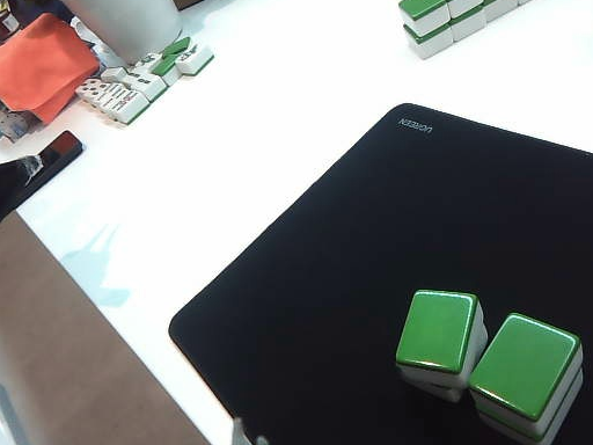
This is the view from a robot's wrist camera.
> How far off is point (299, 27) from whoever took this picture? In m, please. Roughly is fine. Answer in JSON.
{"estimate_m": 0.69}
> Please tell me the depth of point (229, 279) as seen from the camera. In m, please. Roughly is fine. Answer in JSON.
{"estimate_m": 0.42}
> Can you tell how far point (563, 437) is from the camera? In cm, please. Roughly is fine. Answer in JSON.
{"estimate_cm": 25}
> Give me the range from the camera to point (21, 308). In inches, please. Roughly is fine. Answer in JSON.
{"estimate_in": 79}
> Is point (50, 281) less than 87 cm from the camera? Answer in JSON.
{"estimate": false}
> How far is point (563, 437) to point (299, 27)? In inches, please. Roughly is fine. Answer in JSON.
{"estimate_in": 23}
